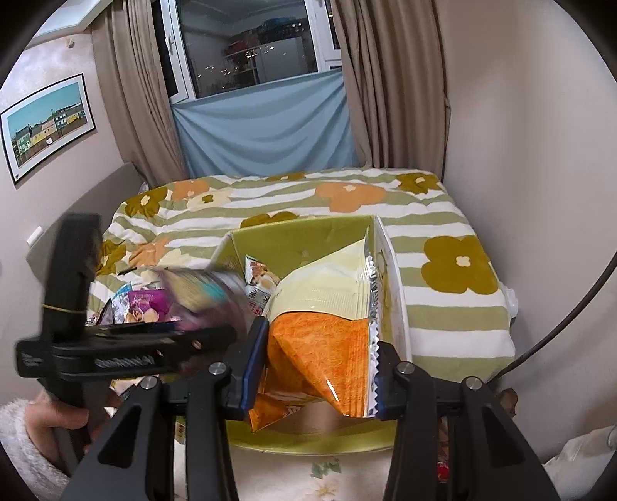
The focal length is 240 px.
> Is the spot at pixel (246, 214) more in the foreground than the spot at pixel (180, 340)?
No
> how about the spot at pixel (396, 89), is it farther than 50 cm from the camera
Yes
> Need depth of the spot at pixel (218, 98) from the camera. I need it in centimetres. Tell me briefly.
It's 118.8 cm away.
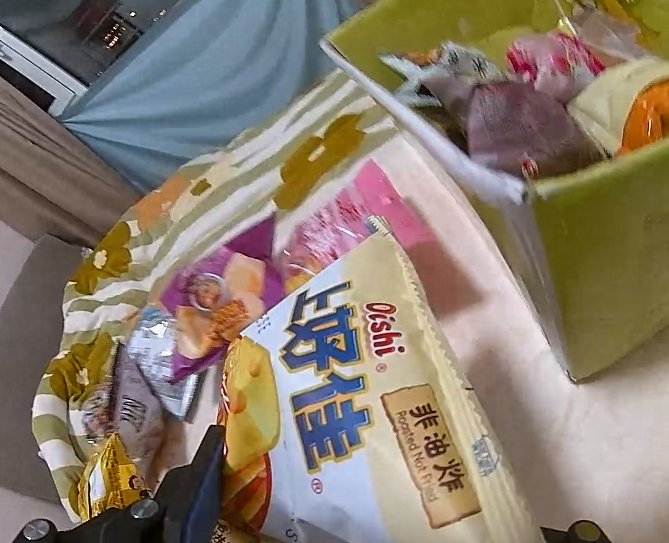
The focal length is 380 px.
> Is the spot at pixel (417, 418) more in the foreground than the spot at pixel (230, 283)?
Yes
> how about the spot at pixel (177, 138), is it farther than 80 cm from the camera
Yes
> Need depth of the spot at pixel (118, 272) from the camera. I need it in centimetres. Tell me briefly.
It's 112.4 cm away.
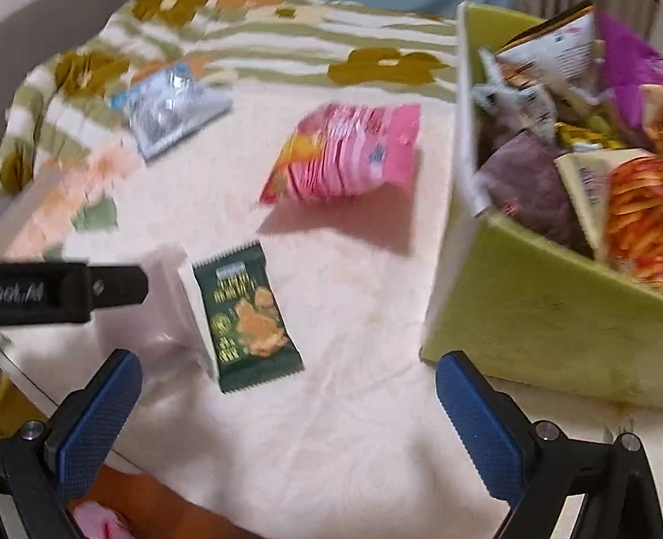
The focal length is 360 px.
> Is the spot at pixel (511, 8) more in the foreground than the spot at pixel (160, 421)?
No
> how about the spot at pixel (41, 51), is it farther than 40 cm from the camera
Yes
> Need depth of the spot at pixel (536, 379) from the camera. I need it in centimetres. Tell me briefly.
It's 17.3 cm away.
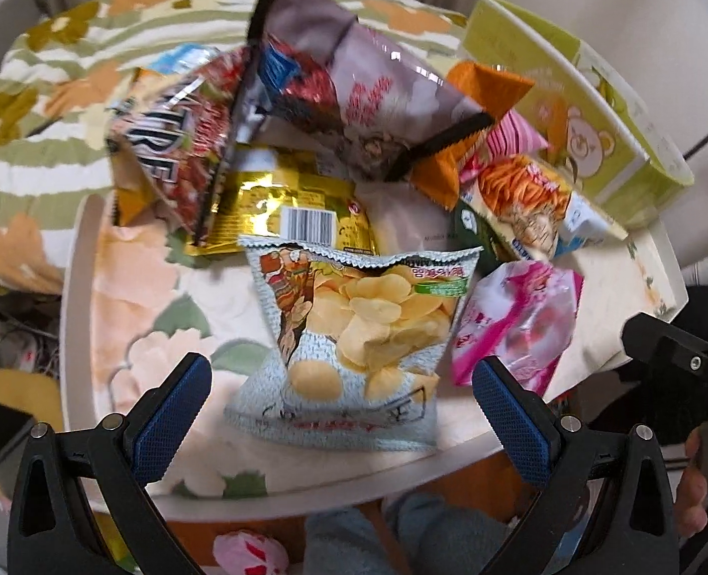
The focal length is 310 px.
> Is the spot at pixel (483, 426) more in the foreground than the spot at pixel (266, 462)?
No
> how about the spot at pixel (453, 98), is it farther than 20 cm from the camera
No
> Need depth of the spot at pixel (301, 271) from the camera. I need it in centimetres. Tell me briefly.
It's 13.2 cm away.
